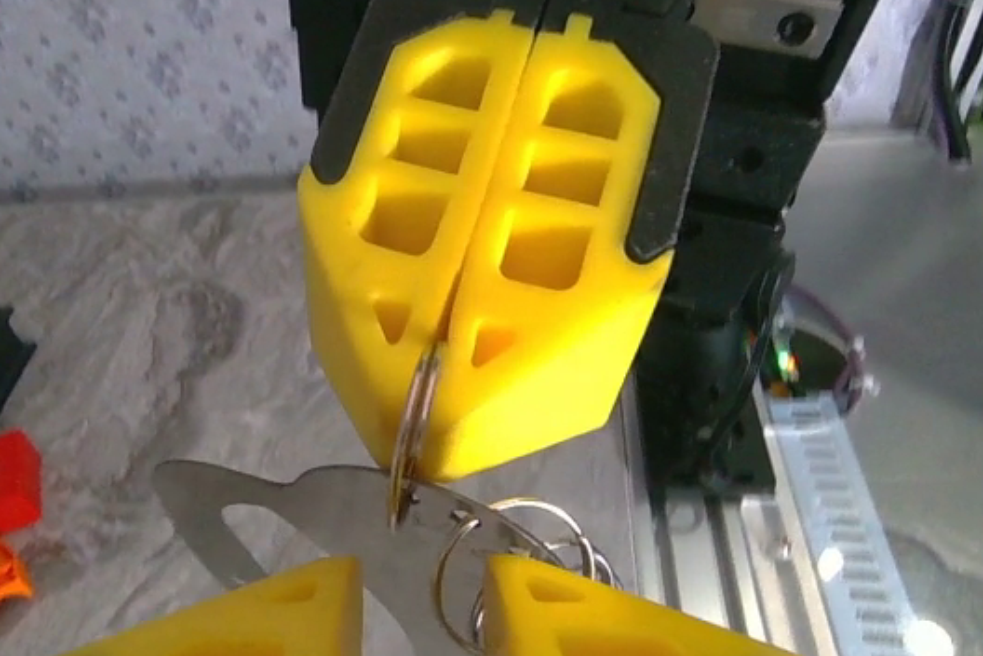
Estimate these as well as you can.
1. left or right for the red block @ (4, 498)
Left, I think.
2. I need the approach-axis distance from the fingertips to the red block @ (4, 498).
286 mm more.
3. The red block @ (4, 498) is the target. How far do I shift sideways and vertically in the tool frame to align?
It's 255 mm left and 219 mm down in the gripper's frame.
